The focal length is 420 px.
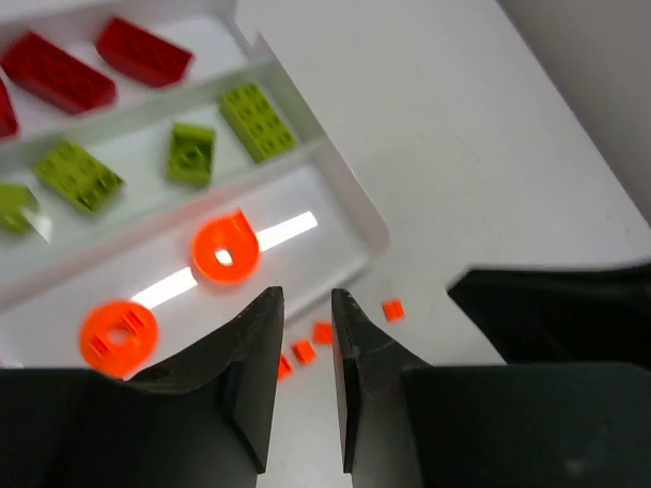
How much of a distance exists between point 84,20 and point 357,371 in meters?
0.345

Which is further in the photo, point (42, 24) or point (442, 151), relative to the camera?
point (442, 151)

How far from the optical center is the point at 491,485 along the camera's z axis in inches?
1.10

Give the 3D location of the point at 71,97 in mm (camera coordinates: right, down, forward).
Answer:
(-171, -98, 281)

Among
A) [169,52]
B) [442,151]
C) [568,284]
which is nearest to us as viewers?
[568,284]

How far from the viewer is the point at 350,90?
39.4cm

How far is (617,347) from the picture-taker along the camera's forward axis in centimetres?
17.1

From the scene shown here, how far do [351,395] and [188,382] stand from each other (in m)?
0.029

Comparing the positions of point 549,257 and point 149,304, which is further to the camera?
point 549,257

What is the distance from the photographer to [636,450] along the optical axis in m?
0.029

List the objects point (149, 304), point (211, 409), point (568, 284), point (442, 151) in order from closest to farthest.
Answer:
point (211, 409) < point (568, 284) < point (149, 304) < point (442, 151)

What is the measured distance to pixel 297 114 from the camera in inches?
13.47

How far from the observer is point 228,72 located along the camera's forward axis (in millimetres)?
322

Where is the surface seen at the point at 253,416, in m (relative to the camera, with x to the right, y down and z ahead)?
(-0.016, 0.039, 0.093)

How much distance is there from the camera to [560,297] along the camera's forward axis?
181mm

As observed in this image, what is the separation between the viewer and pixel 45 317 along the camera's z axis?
258 millimetres

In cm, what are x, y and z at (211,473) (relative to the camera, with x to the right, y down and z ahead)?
(-1.8, 3.7, 6.5)

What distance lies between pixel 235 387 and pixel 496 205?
1.300 ft

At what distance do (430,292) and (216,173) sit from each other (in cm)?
20.4

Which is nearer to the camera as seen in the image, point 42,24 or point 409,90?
point 42,24

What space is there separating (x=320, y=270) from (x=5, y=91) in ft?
0.801

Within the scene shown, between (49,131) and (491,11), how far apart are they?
49.3 centimetres

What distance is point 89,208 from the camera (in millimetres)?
269
